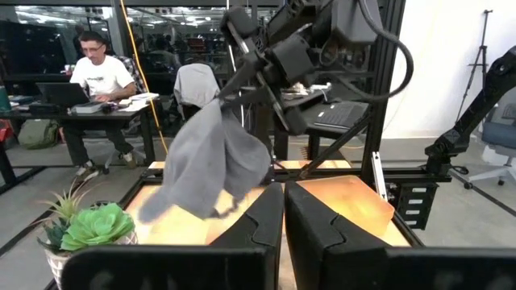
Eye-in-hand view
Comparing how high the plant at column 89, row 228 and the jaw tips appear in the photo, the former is lower.
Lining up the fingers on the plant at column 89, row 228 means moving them 11.2 in left and 8.2 in down.
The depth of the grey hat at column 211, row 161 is 13.2 in.
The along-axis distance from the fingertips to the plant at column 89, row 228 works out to 9.7 in.
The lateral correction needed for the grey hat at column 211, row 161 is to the left.
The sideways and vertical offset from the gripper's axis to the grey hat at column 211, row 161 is 2.9 in left and 3.0 in down.
